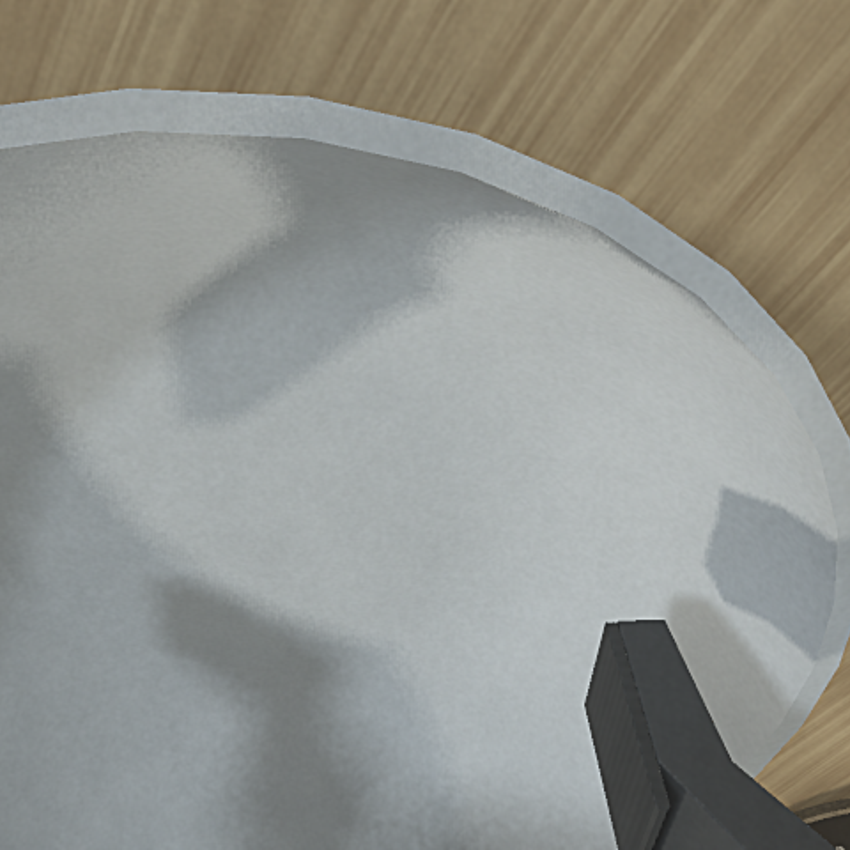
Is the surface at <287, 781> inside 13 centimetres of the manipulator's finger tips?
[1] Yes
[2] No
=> [1]
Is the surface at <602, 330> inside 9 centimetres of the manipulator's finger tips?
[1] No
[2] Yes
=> [2]
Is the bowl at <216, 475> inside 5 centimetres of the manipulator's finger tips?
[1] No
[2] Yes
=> [2]
